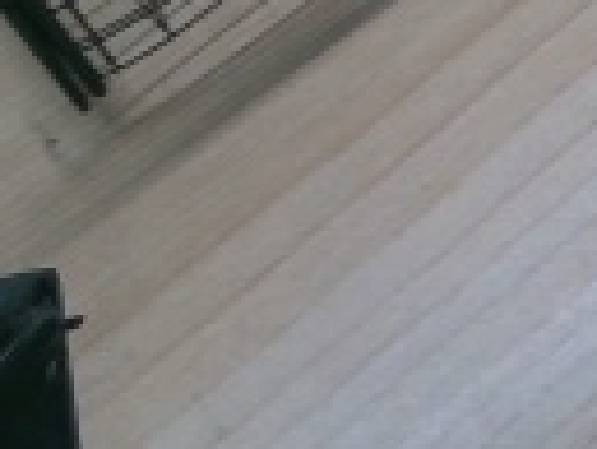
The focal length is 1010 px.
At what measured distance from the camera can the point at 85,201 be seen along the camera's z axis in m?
0.210

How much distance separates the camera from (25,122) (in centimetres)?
22.1

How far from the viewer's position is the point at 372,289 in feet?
0.621

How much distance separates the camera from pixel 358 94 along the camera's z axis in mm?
206

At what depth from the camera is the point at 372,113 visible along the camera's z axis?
0.204 meters

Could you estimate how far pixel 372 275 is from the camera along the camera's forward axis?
19.0cm

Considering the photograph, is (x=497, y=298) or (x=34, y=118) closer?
(x=497, y=298)

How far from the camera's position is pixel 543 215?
0.615 ft

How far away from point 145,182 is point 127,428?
50mm

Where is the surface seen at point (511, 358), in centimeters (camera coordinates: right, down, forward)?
(3.9, 2.4, 17.8)

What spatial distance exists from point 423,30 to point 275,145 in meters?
0.039

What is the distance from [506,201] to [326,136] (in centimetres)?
3.9

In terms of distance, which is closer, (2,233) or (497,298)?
(497,298)

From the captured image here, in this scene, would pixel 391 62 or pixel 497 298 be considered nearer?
pixel 497 298

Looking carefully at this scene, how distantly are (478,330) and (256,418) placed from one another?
0.043 meters

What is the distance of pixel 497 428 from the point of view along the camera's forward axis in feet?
0.570

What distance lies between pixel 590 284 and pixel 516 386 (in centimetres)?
2.4

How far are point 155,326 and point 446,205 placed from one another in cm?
6.0

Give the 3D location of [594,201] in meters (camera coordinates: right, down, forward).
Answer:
(0.057, -0.004, 0.186)

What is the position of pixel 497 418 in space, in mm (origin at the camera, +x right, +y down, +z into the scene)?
(35, 34, 174)

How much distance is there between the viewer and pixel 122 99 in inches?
8.58
